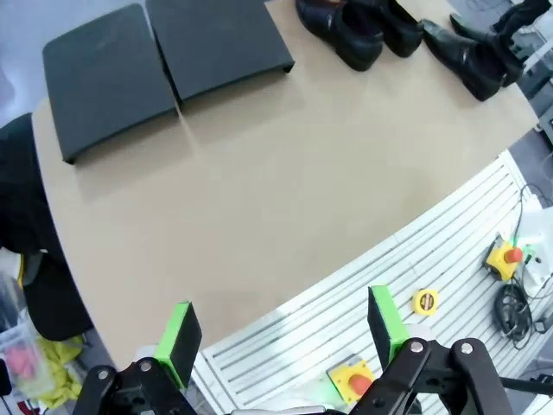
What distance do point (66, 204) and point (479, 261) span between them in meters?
0.939

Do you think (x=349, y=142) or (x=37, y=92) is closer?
(x=349, y=142)

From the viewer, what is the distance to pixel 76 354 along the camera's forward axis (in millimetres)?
1122

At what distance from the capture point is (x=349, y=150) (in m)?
0.562

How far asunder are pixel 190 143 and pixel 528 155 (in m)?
2.411

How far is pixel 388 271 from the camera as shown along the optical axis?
663mm

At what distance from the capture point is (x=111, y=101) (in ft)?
1.469

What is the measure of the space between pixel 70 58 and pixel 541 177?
272.0 cm

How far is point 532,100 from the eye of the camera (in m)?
1.673

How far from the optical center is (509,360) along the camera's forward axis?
2.094 ft

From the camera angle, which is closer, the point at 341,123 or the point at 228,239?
the point at 228,239

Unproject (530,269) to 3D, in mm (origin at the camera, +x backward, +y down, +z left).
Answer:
(-680, 162, -723)

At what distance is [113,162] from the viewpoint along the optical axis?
502mm

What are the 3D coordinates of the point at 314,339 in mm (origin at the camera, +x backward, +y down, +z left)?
(-613, 262, -76)

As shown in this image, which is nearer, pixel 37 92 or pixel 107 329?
pixel 107 329

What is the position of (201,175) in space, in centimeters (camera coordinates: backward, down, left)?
(-51.7, -6.2, 12.9)

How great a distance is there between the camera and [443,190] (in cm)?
57.1

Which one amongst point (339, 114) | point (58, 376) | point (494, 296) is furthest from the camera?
point (58, 376)

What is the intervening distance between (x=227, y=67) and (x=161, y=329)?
0.448 metres

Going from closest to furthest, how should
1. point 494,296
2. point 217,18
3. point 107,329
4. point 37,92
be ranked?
point 107,329
point 217,18
point 494,296
point 37,92

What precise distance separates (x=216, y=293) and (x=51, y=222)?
2.238 ft

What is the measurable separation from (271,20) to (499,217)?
768 mm

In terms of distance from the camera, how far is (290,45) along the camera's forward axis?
0.605 metres
